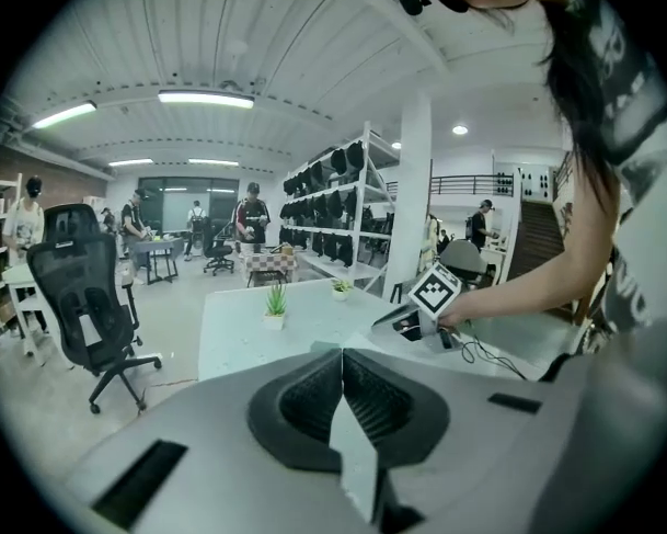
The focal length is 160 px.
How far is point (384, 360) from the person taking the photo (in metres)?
0.085

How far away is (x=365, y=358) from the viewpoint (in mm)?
90

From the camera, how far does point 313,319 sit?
0.493m

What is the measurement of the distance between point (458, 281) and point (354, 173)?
154.5cm

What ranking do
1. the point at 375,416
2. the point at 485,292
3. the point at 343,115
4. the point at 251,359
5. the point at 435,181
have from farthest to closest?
the point at 435,181, the point at 343,115, the point at 251,359, the point at 485,292, the point at 375,416

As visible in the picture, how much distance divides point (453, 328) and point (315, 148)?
4374mm

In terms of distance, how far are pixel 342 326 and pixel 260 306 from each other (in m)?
0.288

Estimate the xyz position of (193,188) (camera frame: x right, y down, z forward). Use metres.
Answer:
(-4.480, -2.486, 4.046)

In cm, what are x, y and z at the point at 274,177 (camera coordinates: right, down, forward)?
(-207.4, -311.9, 514.4)

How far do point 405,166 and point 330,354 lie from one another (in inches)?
71.58

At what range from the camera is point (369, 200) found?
6.027 ft

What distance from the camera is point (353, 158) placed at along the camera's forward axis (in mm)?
1240

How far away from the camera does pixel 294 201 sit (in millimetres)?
2469

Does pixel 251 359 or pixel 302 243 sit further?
pixel 302 243

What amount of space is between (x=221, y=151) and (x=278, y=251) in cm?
364.3

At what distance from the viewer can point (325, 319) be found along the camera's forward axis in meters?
0.501

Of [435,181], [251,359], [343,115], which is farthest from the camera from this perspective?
[435,181]

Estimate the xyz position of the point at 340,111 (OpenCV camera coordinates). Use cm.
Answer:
(8.3, -246.1, 201.3)

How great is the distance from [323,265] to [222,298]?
4.465 ft

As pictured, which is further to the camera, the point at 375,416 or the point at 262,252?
the point at 262,252

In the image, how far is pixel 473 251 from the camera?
4.008 feet

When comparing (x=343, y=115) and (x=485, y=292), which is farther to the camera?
(x=343, y=115)

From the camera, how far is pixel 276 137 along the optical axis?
2928 millimetres
